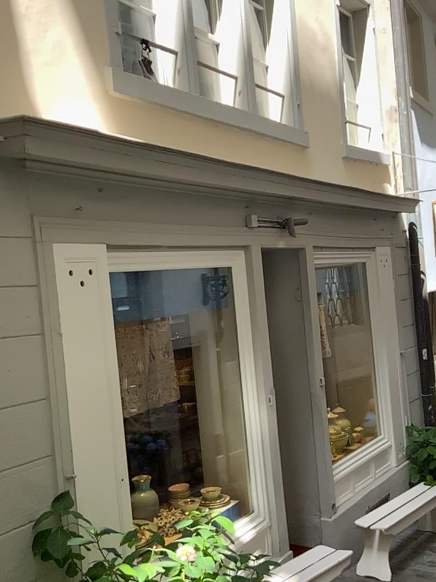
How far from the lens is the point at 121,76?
4.29m

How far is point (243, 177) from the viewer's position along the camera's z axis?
4.77 meters

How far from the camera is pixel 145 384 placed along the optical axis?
16.3ft

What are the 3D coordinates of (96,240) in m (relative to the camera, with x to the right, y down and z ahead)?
(-0.63, -0.26, 3.91)

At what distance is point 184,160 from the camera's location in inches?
168

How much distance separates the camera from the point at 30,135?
11.1 ft

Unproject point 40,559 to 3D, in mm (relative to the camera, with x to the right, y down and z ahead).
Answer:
(-805, 1220, 3375)

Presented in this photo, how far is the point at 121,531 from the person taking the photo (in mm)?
3534

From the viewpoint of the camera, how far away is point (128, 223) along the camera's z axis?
13.7 ft

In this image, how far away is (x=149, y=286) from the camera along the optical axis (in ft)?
14.8

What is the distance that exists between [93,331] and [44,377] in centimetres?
37

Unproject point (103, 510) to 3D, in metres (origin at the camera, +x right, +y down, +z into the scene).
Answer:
(-0.56, 1.08, 3.67)

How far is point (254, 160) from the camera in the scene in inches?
196
